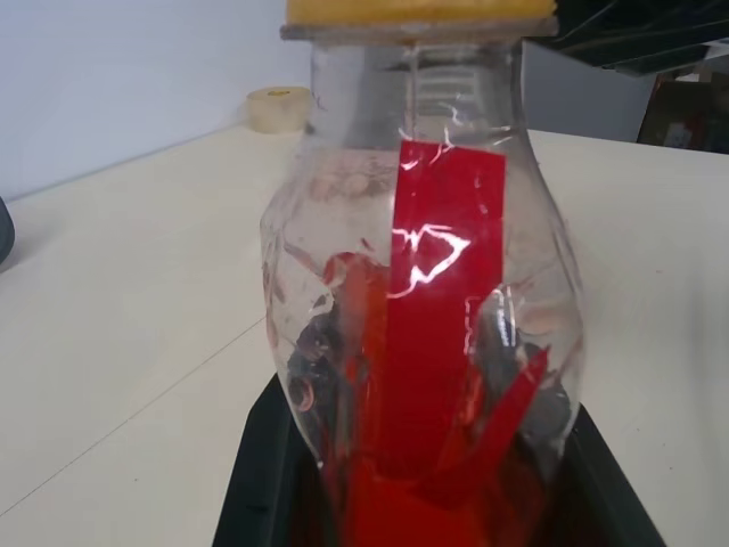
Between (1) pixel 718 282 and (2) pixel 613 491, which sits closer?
(2) pixel 613 491

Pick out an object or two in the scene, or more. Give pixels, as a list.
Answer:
- bottle (422, 286)

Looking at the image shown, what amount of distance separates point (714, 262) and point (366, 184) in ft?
1.189

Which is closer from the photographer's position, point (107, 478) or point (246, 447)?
point (246, 447)

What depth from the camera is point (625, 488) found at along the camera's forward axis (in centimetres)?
6.0

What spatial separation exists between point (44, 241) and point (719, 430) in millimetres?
549

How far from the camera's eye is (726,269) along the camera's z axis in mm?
336

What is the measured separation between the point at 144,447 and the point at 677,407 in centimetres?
28.7

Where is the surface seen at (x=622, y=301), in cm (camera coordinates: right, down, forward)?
(17.9, 1.8, 30.9)

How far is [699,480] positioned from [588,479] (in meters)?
0.204

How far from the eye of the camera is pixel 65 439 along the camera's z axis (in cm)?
24.7

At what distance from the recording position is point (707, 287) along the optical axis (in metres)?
0.320

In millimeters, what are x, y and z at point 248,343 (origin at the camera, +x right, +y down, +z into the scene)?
(-76, 46, 299)

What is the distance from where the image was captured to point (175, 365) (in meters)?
0.289

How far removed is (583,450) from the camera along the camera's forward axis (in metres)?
0.064

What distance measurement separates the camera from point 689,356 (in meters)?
0.268

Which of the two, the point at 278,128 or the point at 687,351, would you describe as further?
the point at 278,128

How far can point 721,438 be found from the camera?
22.3cm
